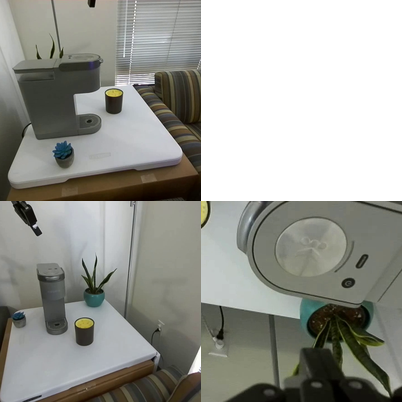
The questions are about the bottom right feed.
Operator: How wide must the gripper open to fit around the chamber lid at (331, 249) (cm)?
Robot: 6.2 cm
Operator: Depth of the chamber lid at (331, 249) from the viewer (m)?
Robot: 0.292 m
